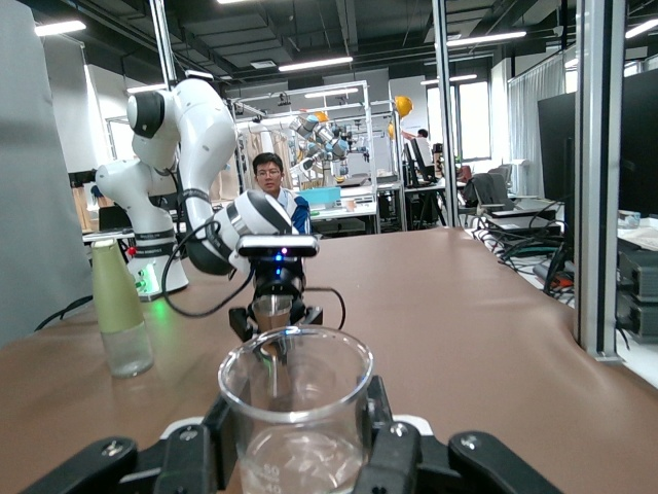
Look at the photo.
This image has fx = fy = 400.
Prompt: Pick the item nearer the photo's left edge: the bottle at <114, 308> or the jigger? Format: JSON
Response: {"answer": "the bottle"}

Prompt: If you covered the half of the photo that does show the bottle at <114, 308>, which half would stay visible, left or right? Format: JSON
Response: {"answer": "right"}

